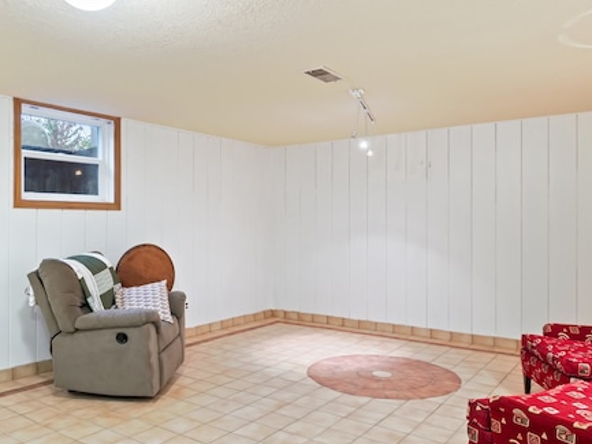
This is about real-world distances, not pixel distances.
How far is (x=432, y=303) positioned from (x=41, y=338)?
406cm

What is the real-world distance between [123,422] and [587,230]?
4447 millimetres

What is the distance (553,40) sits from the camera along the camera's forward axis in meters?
2.96

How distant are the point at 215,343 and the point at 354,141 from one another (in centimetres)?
294

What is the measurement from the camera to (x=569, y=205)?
5092mm

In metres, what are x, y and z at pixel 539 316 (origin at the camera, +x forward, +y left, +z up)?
(5.22, -2.39, -0.94)

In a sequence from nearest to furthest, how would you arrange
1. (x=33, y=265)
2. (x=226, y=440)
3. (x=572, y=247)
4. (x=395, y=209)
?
(x=226, y=440) < (x=33, y=265) < (x=572, y=247) < (x=395, y=209)

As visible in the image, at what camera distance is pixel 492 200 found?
5.46 meters

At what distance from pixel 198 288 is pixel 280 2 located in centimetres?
400

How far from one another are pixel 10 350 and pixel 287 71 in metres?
3.12

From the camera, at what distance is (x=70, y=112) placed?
436cm

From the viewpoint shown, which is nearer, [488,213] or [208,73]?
[208,73]

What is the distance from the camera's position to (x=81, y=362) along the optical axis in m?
3.51

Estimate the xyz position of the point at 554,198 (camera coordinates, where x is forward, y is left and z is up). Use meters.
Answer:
(5.16, -2.50, 0.23)

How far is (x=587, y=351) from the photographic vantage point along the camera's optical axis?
11.2 ft

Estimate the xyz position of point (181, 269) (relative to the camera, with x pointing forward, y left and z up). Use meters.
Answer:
(5.51, 1.29, -0.54)

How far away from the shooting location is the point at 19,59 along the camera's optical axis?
9.88ft

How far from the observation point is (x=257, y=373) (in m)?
4.34

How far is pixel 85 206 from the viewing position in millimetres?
4479

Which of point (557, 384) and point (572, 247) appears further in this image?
point (572, 247)

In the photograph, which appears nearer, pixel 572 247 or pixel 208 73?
pixel 208 73

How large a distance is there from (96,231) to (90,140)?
2.98ft

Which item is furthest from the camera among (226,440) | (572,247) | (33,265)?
(572,247)
